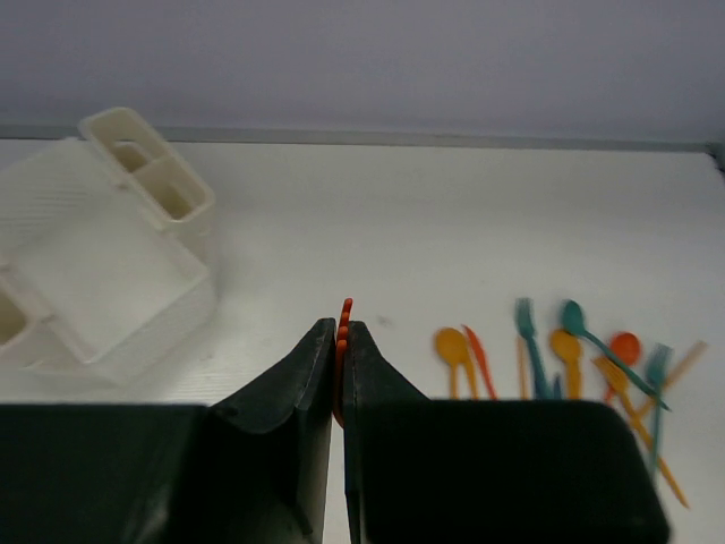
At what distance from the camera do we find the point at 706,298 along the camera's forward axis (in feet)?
1.99

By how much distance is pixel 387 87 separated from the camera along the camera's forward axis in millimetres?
566

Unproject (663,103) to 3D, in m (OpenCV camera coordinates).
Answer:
(0.458, -0.263, 0.656)

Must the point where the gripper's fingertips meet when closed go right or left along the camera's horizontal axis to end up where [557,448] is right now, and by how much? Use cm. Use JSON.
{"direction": "right", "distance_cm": 2.0}

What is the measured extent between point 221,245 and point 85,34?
0.832 feet

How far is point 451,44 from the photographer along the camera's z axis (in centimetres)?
51.9

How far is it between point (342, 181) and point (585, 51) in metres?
0.35

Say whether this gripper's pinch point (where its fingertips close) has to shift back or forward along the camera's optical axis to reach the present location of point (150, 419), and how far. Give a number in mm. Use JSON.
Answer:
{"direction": "back", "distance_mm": 114}

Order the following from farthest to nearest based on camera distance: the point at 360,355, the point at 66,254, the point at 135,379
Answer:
the point at 66,254, the point at 135,379, the point at 360,355

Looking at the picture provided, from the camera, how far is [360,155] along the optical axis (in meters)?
0.61

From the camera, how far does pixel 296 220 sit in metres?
0.55

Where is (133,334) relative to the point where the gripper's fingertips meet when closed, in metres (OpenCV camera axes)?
(-0.179, 0.029, 0.211)

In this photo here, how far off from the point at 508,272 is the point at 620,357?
0.545 feet

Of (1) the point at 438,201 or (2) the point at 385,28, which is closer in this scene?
(2) the point at 385,28

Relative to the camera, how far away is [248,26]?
18.36 inches

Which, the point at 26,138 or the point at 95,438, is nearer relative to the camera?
the point at 95,438

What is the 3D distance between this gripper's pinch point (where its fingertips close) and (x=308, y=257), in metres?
0.39

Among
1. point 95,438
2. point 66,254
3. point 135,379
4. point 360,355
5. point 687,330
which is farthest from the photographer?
point 687,330

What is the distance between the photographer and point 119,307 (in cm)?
46.2

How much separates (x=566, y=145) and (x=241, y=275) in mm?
541

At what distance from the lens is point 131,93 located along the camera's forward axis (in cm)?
52.3

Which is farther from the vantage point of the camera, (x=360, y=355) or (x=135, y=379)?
(x=135, y=379)

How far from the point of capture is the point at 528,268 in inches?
22.76

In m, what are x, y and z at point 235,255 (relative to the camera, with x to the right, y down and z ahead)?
(-0.143, -0.027, 0.515)

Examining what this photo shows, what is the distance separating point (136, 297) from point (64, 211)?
12.2cm

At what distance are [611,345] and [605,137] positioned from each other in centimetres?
36.7

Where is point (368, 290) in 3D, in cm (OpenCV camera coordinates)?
(1.2, 1.4, 52.5)
